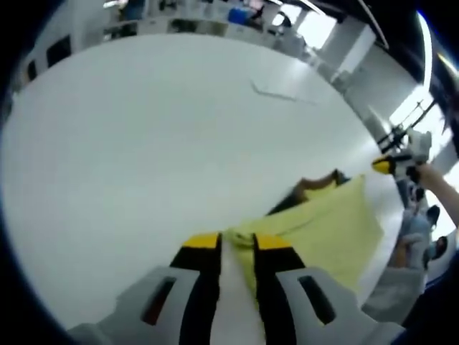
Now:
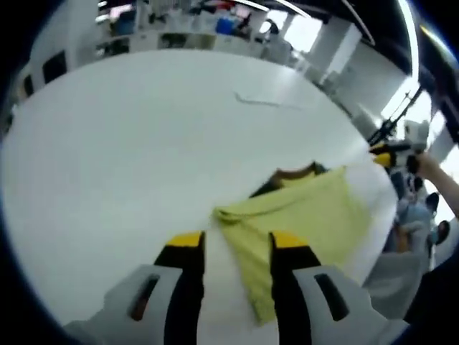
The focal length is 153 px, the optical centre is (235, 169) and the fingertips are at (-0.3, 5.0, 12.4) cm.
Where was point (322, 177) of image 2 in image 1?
[343, 187]
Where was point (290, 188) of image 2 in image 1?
[313, 200]
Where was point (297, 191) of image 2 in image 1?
[319, 203]
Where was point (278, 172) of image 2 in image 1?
[302, 181]
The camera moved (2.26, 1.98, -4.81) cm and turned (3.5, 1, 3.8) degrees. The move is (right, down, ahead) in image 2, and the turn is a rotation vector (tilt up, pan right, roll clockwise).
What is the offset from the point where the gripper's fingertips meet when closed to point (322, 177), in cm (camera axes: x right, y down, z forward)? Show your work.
In image 1: (343, 187)
Lens distortion: too large to triangulate
Depth ≈ 30.2 cm
Right of the camera ≈ 19.4 cm
Down from the camera ≈ 1.8 cm
Offset = (right, down, depth) - fingertips = (19.4, 1.8, 30.2) - (-0.3, 5.0, 12.4) = (19.7, -3.2, 17.8) cm
Would the fingertips close on that exact spot? no
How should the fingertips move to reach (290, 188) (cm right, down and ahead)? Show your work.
In image 1: (313, 200)
Lens distortion: too large to triangulate
Depth ≈ 25.8 cm
Right of the camera ≈ 9.8 cm
Down from the camera ≈ 3.5 cm
Offset = (right, down, depth) - fingertips = (9.8, 3.5, 25.8) - (-0.3, 5.0, 12.4) = (10.1, -1.5, 13.4) cm
Would the fingertips close on that exact spot? no
